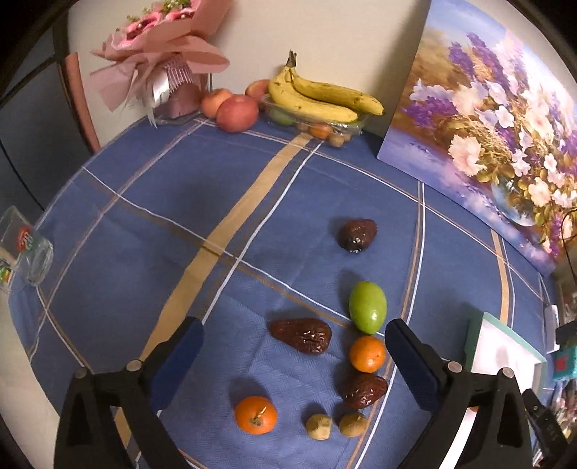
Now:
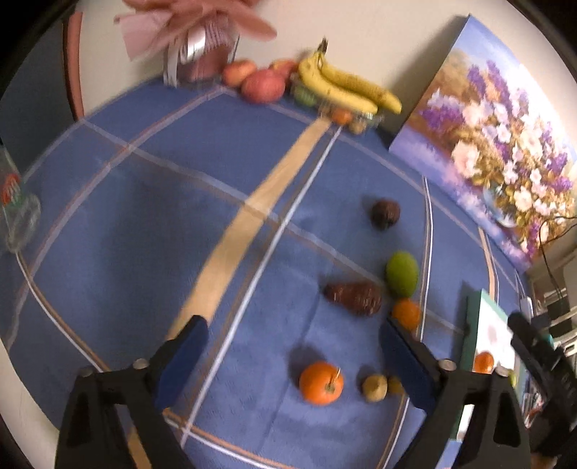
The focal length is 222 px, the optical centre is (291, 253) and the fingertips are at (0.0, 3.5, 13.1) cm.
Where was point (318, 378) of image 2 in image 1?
[245, 411]
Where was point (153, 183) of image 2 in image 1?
[132, 227]
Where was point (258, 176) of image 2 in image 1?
[222, 211]
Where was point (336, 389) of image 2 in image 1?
[264, 423]
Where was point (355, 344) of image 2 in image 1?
[300, 381]
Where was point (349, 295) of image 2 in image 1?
[289, 334]
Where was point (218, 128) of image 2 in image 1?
[191, 165]
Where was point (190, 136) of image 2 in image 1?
[166, 177]
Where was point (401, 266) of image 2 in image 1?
[359, 299]
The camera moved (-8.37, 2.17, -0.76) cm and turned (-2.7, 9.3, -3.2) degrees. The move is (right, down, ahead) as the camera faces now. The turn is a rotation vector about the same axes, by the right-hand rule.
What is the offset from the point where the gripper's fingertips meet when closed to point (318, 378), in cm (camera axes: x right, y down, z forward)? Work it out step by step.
Match in image 1: (245, 411)
Lens distortion: too large to triangulate
Estimated depth ≈ 14.2 cm
Right of the camera ≈ 1.9 cm
Down from the camera ≈ 9.0 cm
Offset = (right, down, depth) - fingertips = (1.9, 9.0, 14.2) - (0.0, 3.5, 13.1) = (1.9, 5.5, 1.1) cm
Between the fingers? no
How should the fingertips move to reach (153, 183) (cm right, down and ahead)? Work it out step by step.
Match in image 1: (132, 227)
Lens distortion: too large to triangulate
Estimated depth ≈ 19.6 cm
Right of the camera ≈ -14.9 cm
Down from the camera ≈ -7.6 cm
Offset = (right, down, depth) - fingertips = (-14.9, -7.6, 19.6) - (0.0, 3.5, 13.1) = (-14.9, -11.1, 6.5) cm
Between the fingers? no
